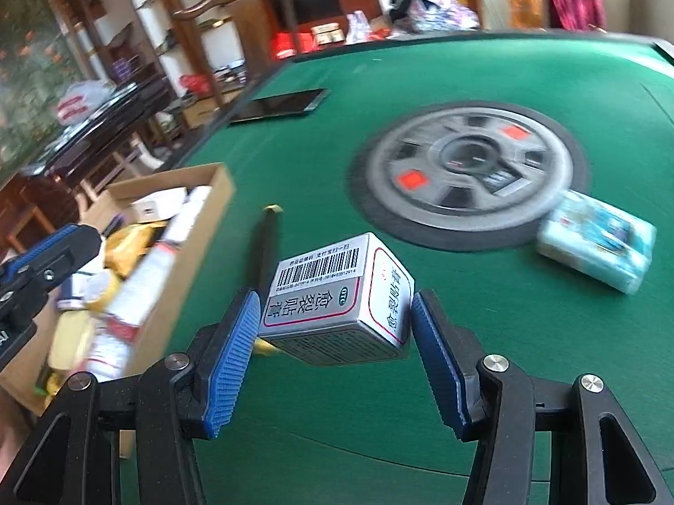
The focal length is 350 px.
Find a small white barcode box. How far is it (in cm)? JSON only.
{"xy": [337, 306], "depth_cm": 9.9}
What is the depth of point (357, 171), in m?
0.33
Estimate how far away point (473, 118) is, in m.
0.34
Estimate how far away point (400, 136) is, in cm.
35.2
